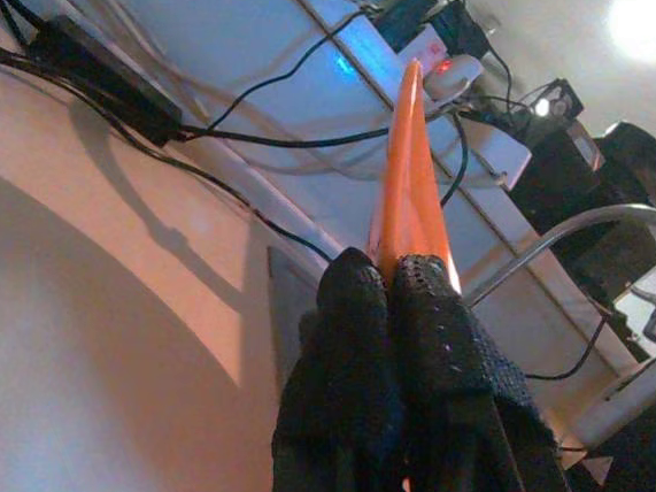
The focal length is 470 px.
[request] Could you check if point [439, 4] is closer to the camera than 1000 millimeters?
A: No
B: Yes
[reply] B
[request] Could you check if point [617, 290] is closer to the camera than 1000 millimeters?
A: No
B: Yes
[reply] B
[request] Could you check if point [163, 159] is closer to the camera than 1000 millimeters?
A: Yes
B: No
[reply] A
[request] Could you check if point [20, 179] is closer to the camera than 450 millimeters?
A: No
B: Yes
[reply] B
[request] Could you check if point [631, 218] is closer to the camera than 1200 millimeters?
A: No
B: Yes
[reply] B
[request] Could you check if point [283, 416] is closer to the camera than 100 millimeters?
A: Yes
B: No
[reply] A
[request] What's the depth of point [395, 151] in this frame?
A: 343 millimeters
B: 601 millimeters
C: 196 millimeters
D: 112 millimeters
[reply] D
